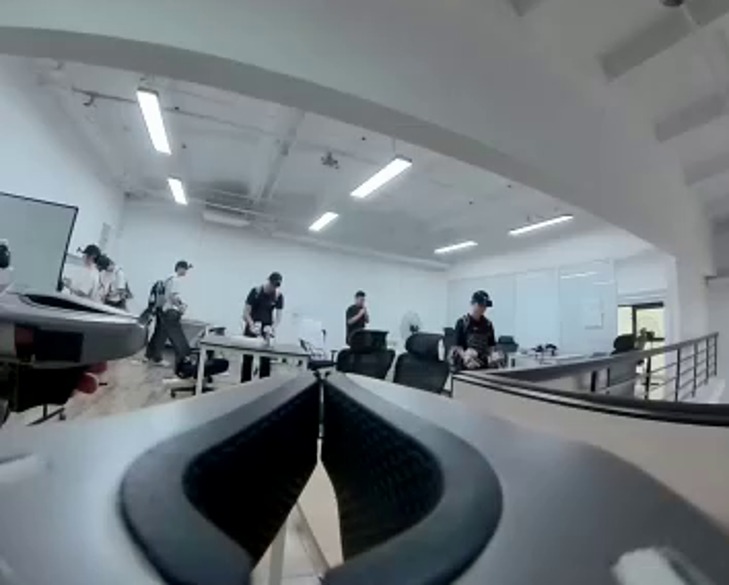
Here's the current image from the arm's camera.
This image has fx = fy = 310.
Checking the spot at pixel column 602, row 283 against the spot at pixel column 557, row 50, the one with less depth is the spot at pixel column 557, row 50.
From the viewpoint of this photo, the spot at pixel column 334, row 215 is 5.5 m away.
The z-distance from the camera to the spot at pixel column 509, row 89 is 1.7 m.
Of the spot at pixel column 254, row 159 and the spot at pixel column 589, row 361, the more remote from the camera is the spot at pixel column 254, row 159.
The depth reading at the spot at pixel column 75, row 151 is 3.1 m.
